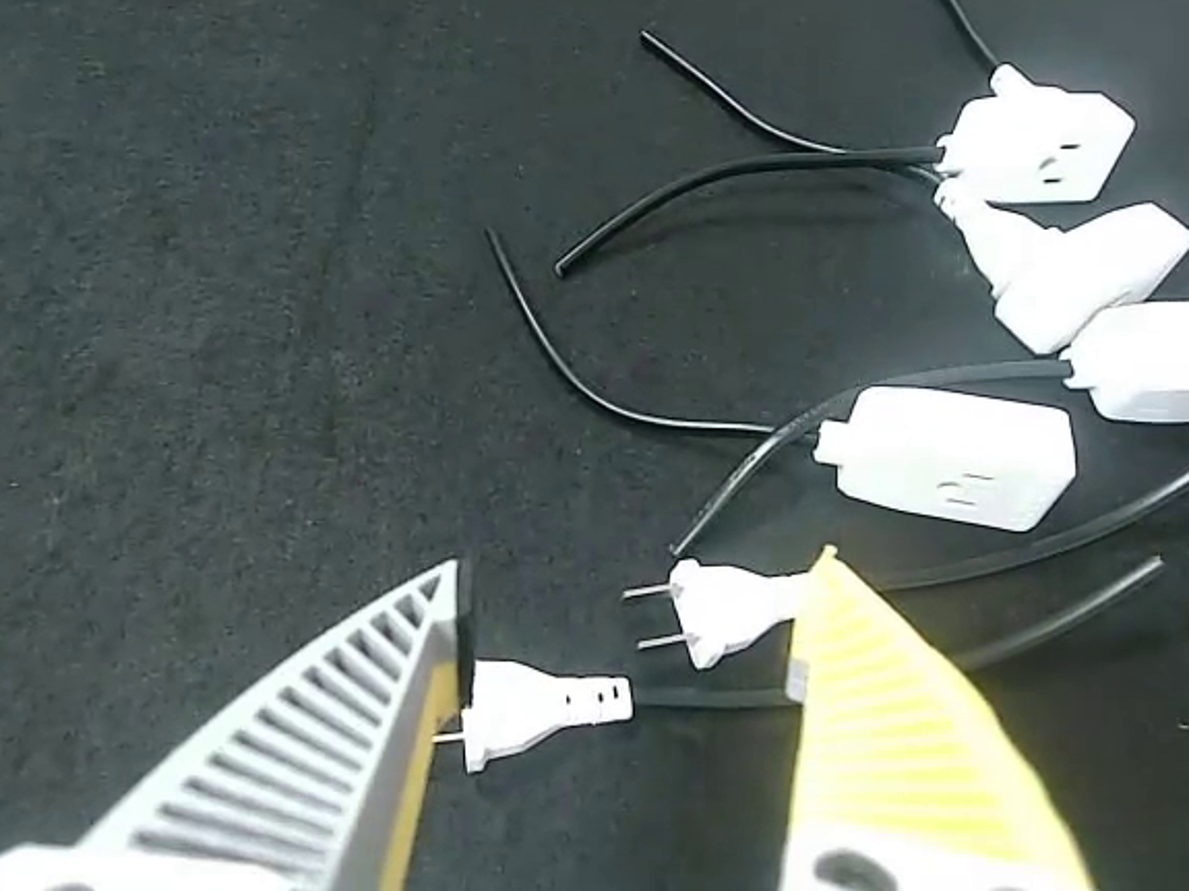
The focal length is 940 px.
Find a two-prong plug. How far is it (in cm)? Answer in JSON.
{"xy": [718, 610], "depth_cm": 21.4}
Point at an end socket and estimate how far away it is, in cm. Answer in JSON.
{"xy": [1039, 137], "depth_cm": 27.9}
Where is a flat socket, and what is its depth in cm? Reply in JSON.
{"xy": [964, 457], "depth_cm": 22.0}
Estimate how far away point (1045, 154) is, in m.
0.282
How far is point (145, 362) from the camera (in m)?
0.257
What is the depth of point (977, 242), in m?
0.273
